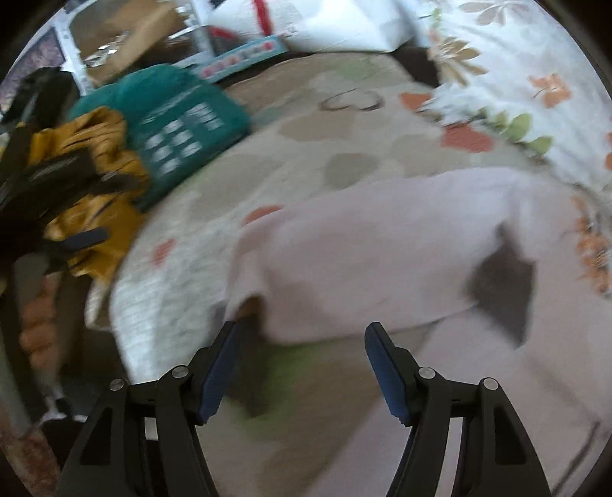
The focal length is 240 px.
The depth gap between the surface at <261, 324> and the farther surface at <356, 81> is 0.241 m.
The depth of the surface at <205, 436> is 0.130 m.
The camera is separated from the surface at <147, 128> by 0.294 m.
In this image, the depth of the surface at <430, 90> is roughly 0.354 m.
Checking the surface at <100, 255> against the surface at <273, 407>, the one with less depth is the surface at <273, 407>.
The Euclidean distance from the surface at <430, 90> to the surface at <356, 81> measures 0.171 m.
